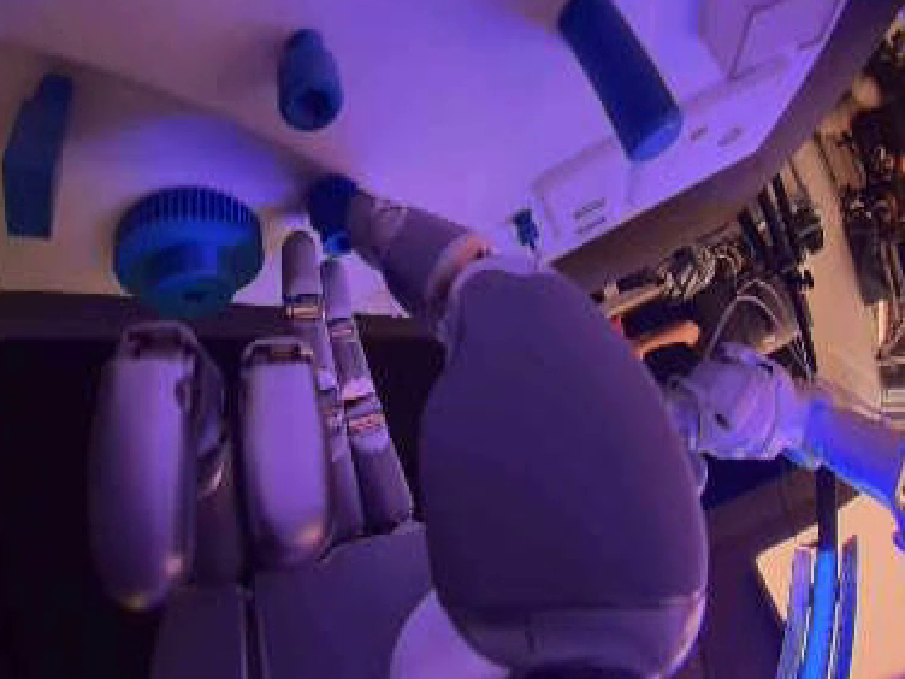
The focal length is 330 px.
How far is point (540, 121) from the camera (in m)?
0.113
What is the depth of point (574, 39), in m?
0.064
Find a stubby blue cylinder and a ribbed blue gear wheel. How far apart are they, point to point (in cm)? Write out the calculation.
Stubby blue cylinder: pixel (311, 80), depth ≈ 5.2 cm
Ribbed blue gear wheel: pixel (186, 246), depth ≈ 9.3 cm
Offset in the image plane ≈ 6.1 cm
Depth offset = 9.3 - 5.2 = 4.1 cm
Straight-line distance = √(offset in the image plane² + depth offset²) = √(6.1² + 4.1²) = 7.3 cm
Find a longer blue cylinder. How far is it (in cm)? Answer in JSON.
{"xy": [619, 68], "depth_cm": 5.7}
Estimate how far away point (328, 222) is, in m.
0.117
